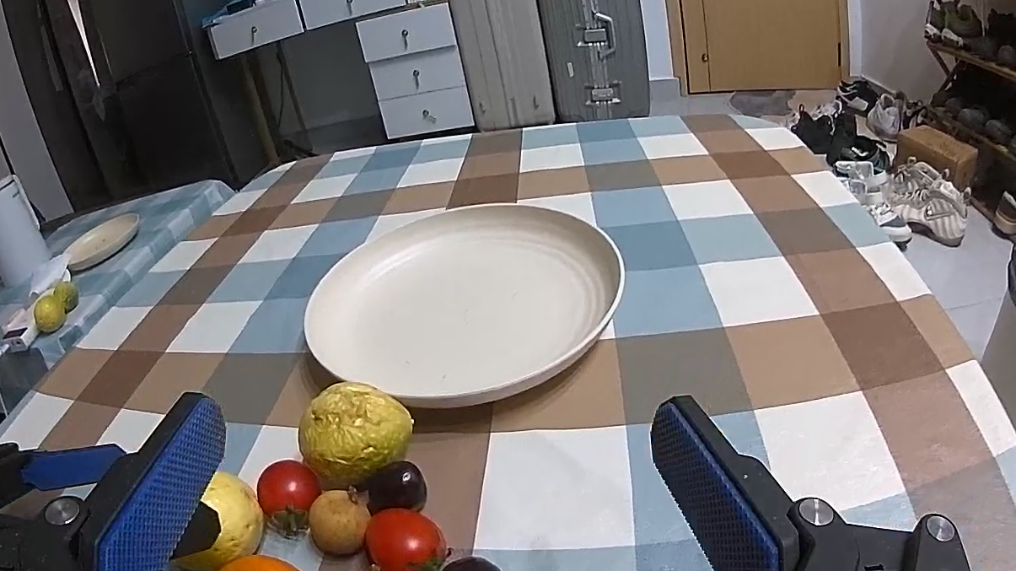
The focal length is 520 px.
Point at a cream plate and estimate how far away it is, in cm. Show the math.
Position in the image: (467, 304)
Opposite edges: (314, 355), (620, 258)
Apparent size = √((620 - 314)² + (355 - 258)²) = 321 px
True size ≈ 20.6 cm
Distance = focal length × true size / apparent size = 520 × 20.6 / 321 = 33.4 cm
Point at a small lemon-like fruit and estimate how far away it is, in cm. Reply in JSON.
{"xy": [228, 494], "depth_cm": 20.2}
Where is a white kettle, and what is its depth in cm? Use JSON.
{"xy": [8, 224], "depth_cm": 92.1}
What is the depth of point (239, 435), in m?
0.290
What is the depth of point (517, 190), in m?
0.507
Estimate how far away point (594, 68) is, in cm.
184.6
